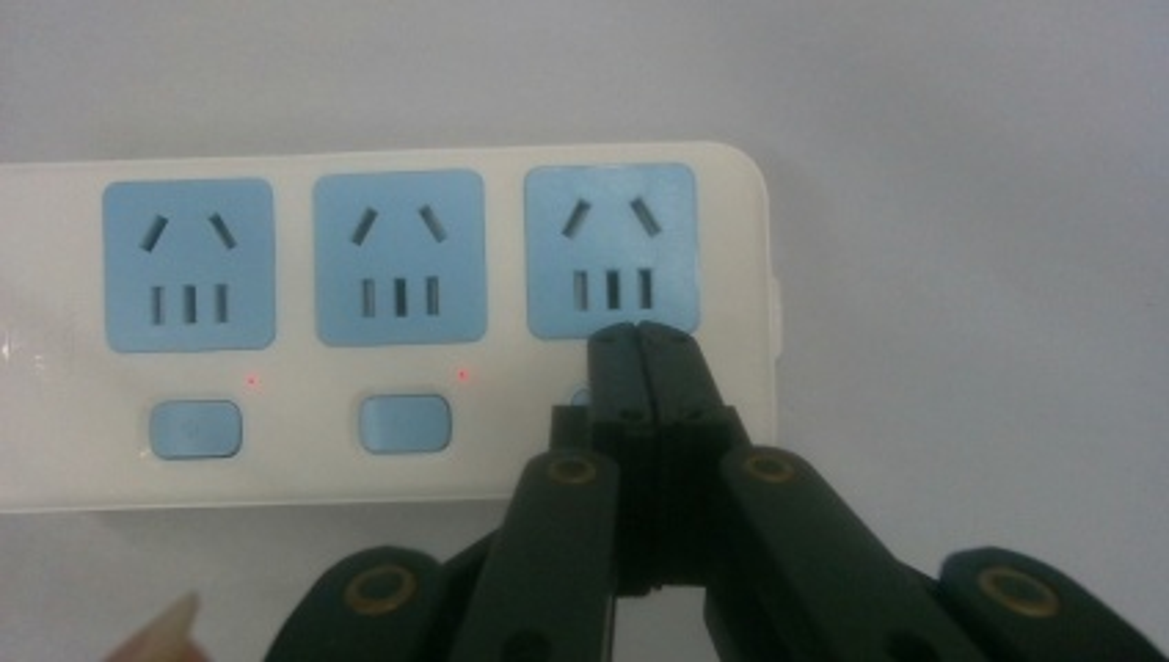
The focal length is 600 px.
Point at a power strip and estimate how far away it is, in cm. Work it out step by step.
Pixel: (299, 324)
Edge pixels: (382, 152), (392, 496)
Apparent size = sqrt((392 - 382)^2 + (496 - 152)^2) = 344 px
True size ≈ 6.9 cm
Depth = focal length * true size / apparent size = 600 * 6.9 / 344 = 12.0 cm
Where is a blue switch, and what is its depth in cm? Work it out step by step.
Pixel: (197, 426)
Edge pixels: (150, 430), (241, 430)
Apparent size = 241 - 150 = 91 px
True size ≈ 1.8 cm
Depth = focal length * true size / apparent size = 600 * 1.8 / 91 = 11.9 cm
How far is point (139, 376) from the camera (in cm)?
11.8
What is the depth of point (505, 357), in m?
0.118
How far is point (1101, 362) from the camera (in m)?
0.150
